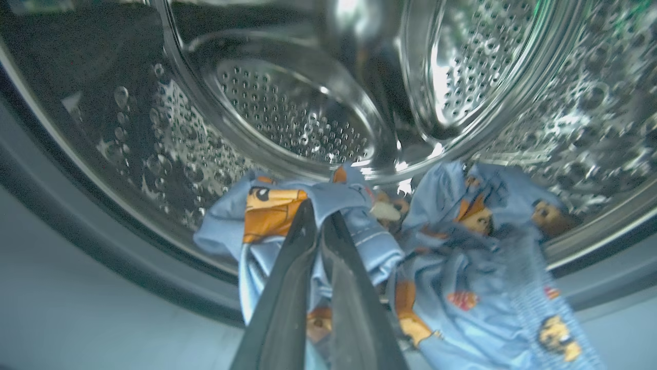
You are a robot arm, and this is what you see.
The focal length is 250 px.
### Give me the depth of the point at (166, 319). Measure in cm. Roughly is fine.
Close to 16 centimetres.

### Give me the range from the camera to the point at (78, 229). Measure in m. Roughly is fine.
The point at (78, 229) sits about 0.14 metres away.

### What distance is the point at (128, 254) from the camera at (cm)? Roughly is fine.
About 16 centimetres.

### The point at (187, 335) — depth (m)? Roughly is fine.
The depth is 0.16 metres.

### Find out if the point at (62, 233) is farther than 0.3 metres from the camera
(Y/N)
N.

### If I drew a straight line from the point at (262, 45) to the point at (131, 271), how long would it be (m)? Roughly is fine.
Just about 0.33 metres.

